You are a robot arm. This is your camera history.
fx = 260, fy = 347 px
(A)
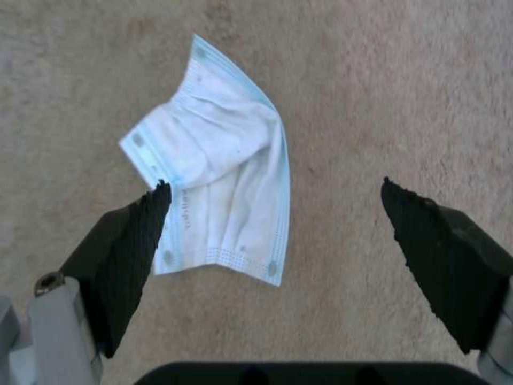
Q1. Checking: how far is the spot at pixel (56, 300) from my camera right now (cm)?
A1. 6.2 cm

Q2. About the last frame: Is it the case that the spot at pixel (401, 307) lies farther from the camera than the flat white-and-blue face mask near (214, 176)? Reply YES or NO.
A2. YES

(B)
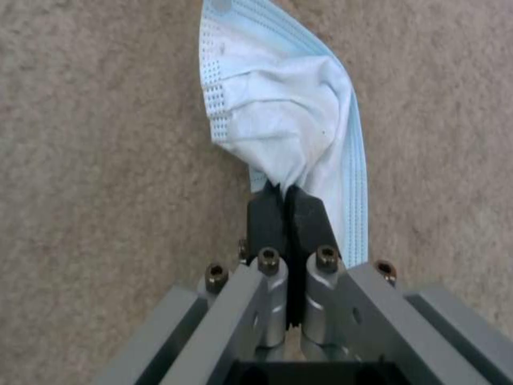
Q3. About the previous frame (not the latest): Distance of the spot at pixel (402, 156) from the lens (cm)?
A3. 23.4 cm

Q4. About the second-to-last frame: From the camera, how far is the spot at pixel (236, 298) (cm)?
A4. 19.1 cm

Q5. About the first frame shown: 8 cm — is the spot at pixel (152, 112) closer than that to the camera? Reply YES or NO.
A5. NO

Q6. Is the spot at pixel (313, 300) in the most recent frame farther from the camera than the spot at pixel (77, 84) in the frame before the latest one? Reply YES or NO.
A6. NO

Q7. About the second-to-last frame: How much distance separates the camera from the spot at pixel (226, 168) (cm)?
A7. 18.5 cm

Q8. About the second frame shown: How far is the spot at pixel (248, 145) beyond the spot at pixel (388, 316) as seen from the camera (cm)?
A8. 6.4 cm

